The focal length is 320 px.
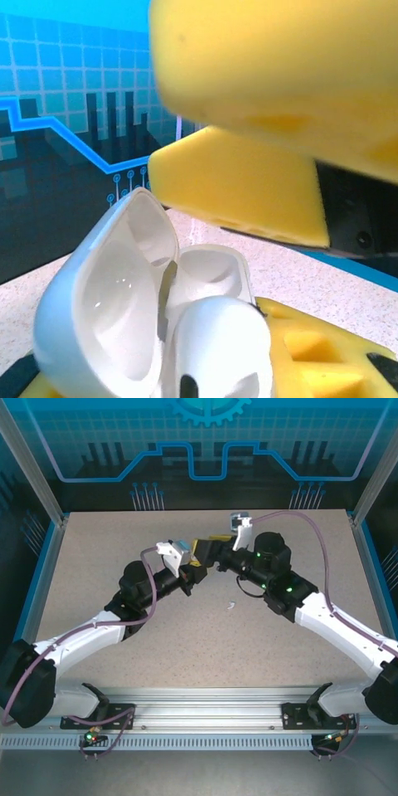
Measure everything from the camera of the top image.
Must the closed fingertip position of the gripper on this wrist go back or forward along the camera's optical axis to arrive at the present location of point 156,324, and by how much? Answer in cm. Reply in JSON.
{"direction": "back", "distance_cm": 1.9}

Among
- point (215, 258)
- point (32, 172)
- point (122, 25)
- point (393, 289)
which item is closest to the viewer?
point (215, 258)

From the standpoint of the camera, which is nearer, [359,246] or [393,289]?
[359,246]

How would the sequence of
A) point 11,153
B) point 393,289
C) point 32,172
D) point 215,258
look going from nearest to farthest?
point 215,258 → point 11,153 → point 32,172 → point 393,289

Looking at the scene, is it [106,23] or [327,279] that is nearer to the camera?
[106,23]

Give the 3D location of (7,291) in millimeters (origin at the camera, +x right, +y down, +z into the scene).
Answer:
(-308, 148, 518)

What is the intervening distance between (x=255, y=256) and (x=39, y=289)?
404 millimetres

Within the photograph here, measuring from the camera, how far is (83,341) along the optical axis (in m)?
0.047

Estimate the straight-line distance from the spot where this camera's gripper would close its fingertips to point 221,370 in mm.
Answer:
34

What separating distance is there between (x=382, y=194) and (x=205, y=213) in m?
0.062

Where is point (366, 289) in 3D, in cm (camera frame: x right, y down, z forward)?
(31.1, 16.7, 59.1)

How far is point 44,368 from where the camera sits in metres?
0.049

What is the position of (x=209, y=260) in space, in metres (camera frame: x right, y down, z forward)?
(0.003, 0.016, 0.085)

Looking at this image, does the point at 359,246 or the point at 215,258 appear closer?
the point at 215,258

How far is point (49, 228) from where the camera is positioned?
22.76 inches

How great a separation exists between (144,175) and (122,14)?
31.8 cm

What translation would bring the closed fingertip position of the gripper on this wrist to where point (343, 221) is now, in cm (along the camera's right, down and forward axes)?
(4.6, -2.7, 1.5)

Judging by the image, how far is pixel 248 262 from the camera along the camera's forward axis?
0.645 meters

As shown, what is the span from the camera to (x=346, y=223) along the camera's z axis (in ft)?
0.354

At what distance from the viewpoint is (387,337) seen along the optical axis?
1.597 ft

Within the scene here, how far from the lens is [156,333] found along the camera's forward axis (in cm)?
7.2

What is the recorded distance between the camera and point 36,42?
0.472 meters

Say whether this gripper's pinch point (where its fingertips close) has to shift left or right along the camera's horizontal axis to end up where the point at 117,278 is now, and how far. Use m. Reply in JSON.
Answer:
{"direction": "left", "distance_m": 0.019}

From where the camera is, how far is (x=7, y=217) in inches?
20.24

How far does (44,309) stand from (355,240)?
96 millimetres

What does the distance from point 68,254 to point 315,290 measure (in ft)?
1.546

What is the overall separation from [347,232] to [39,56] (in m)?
0.522
